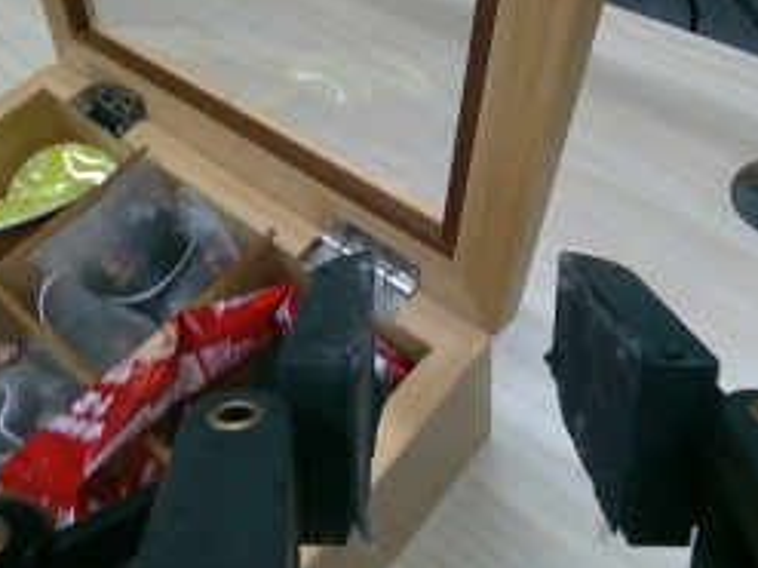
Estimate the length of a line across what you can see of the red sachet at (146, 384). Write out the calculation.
Actual size ≈ 1.8 cm
Edges: (126, 360), (167, 409)
Size in the image = √((167 - 126)² + (409 - 360)²) = 64 px
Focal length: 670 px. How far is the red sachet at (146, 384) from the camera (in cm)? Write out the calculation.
Distance from the camera = focal length · actual size / size in the image = 670 · 1.8 / 64 = 18.8 cm
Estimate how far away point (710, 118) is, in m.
0.329
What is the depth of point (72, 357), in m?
0.200
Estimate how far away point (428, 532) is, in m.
0.231
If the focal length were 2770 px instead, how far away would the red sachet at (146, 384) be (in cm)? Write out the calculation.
Distance from the camera = focal length · actual size / size in the image = 2770 · 1.8 / 64 = 77.9 cm
